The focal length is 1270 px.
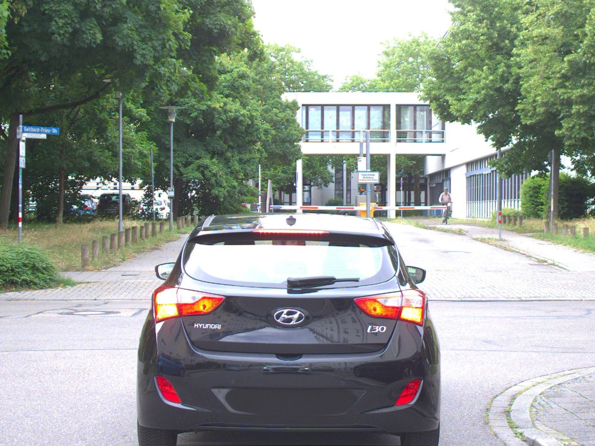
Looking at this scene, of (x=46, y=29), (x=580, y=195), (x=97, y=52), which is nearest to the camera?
(x=46, y=29)

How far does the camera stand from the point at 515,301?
2098cm

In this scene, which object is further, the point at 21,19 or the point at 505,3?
the point at 505,3

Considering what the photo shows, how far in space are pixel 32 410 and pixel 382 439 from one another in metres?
3.57

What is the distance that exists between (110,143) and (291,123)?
14.0 metres

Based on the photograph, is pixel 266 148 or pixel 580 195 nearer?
pixel 580 195

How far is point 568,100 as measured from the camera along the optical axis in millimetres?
40563

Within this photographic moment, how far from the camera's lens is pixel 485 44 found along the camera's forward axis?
4520cm

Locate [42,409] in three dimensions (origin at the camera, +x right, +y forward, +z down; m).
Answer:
(-1.91, 9.57, 1.39)

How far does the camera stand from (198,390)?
22.7 ft

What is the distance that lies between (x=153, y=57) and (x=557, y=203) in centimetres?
2514

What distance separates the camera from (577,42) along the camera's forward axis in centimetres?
4065

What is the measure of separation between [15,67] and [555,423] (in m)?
23.5

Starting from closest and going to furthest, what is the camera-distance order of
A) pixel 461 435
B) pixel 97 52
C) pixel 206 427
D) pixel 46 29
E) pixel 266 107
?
pixel 206 427 < pixel 461 435 < pixel 46 29 < pixel 97 52 < pixel 266 107

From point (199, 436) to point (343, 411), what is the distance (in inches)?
32.9

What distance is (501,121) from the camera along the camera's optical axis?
45.9 m

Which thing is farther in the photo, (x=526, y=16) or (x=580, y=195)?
(x=580, y=195)

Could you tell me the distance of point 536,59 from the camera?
4108cm

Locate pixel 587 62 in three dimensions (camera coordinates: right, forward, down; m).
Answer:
(9.05, 39.78, -4.99)

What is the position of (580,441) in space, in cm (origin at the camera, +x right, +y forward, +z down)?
(183, 825, 141)

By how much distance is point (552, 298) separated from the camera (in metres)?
21.3

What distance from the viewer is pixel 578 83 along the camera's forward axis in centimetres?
4014

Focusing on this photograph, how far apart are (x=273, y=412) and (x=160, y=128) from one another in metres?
47.5
